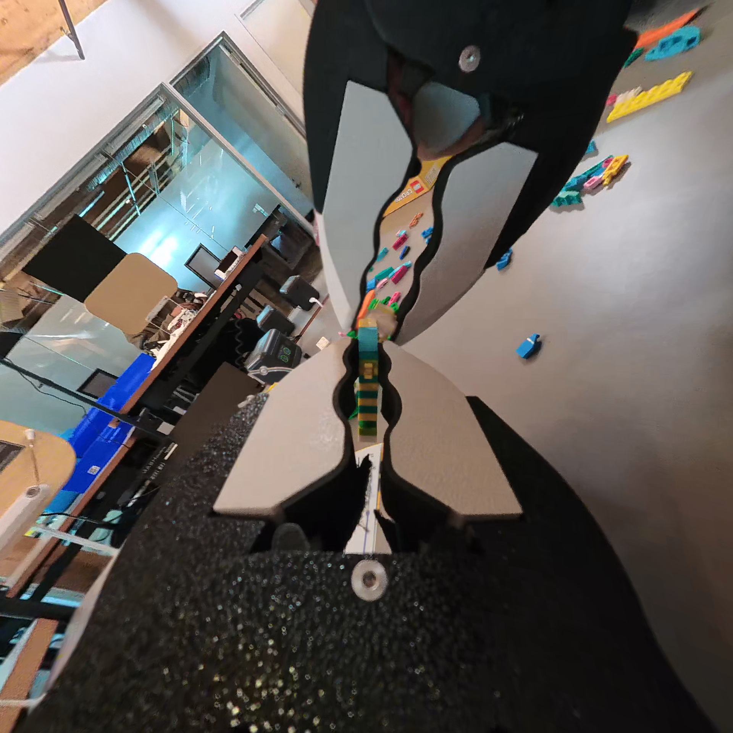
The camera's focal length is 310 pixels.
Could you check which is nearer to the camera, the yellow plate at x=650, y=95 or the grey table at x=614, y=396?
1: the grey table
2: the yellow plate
1
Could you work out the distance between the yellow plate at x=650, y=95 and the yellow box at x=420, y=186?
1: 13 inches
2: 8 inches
1
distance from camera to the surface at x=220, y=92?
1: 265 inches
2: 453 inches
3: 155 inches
3
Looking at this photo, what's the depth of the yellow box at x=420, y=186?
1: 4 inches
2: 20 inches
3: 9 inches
2
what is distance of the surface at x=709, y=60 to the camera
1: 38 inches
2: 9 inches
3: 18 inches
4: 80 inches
2
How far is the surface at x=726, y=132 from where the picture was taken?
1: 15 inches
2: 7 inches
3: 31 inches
2
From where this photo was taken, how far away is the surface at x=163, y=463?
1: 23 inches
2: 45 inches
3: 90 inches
1
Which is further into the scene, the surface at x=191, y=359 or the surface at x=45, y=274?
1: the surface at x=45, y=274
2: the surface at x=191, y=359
2
